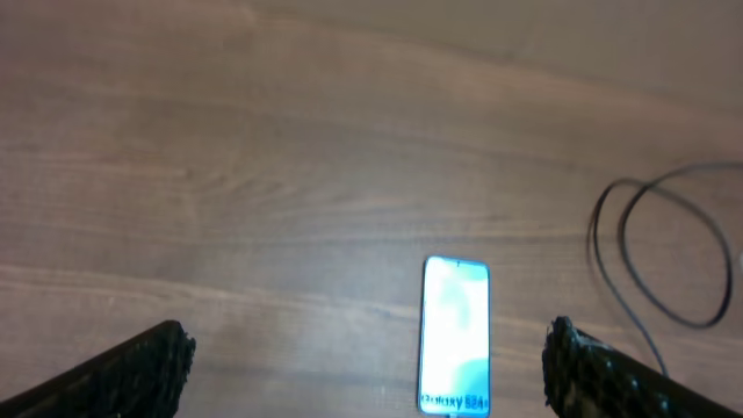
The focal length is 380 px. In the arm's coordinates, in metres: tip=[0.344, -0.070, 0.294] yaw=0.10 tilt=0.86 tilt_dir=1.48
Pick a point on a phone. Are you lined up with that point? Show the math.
Phone: pixel (455, 337)
Where the gripper would land if it went straight down: (305, 354)
Gap right in the picture ≈ 0.157 m
Gap up in the picture ≈ 0.018 m
Picture right, in the arm's axes = (cos(yaw), sin(yaw)) = (cos(0.10), sin(0.10)) = (0.995, 0.100)
Picture up, in the arm's axes = (-sin(yaw), cos(yaw)) = (-0.100, 0.995)
Move = gap right × picture right + gap up × picture up = 0.157 × (0.995, 0.100) + 0.018 × (-0.100, 0.995) = (0.154, 0.034) m
Target = tip + move = (0.344, -0.070) + (0.154, 0.034) = (0.498, -0.036) m
Length of the move = √(0.154² + 0.034²) = 0.158 m
Lined up (within 0.02 m)? 0.158 ≥ 0.02, so no
